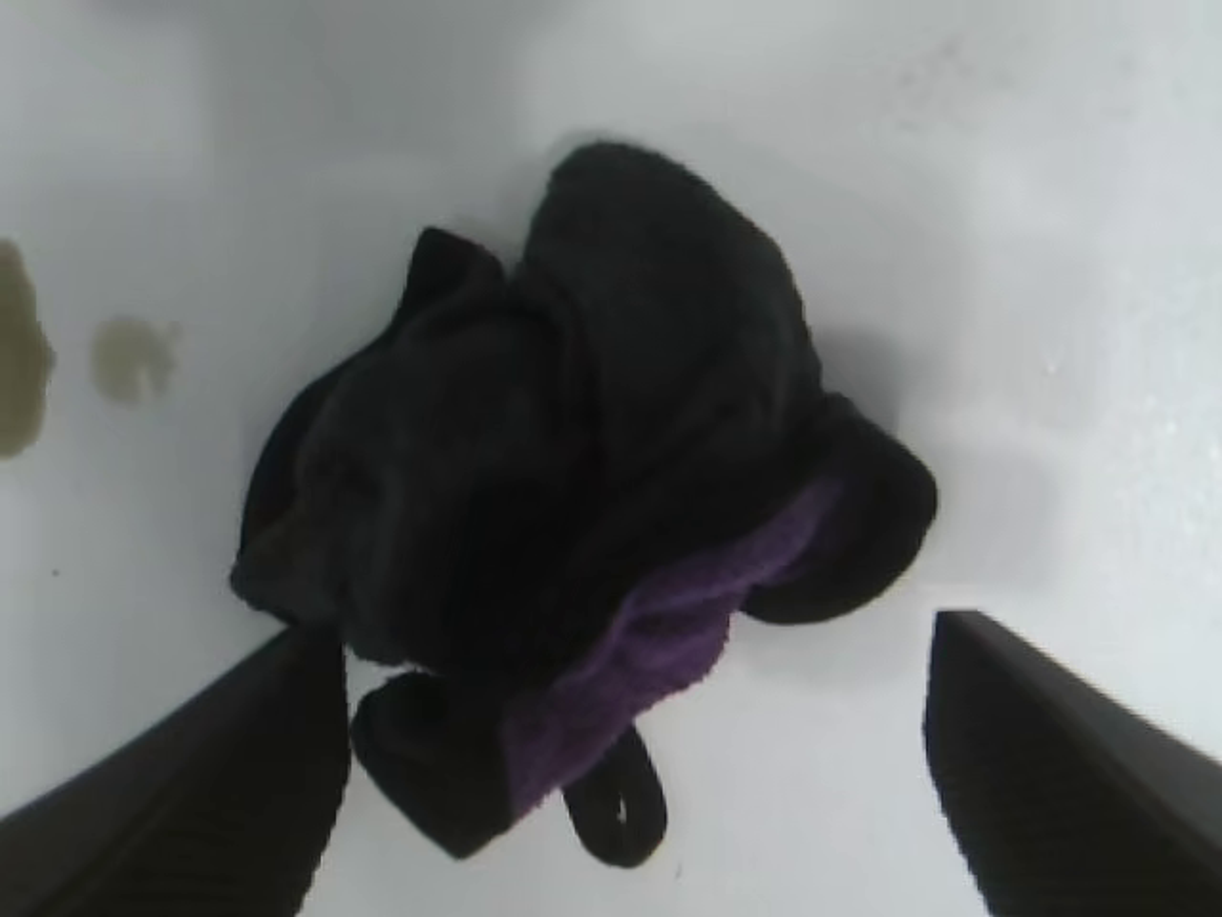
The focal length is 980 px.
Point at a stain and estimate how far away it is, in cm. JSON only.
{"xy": [27, 358], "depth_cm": 18.9}
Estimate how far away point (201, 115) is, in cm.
17.0
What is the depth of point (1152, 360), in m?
0.15
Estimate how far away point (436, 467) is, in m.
0.13
